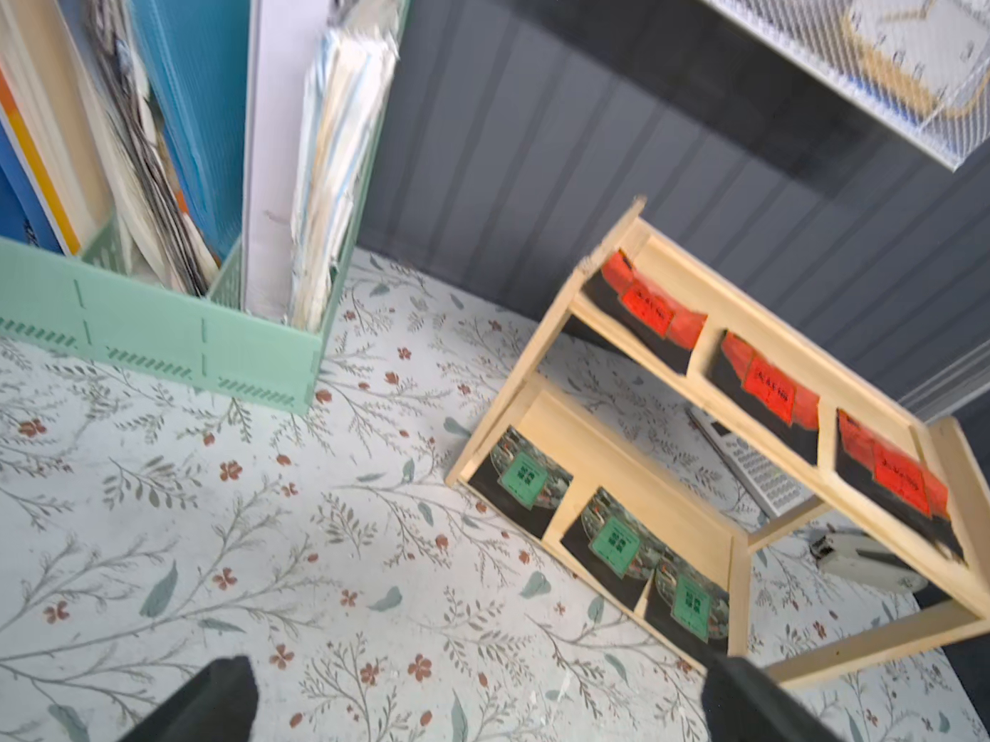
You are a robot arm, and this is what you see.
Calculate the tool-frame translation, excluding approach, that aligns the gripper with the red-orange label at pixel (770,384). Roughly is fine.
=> right by 199 millimeters, down by 43 millimeters
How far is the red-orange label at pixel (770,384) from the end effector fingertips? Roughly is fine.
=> approx. 308 millimeters
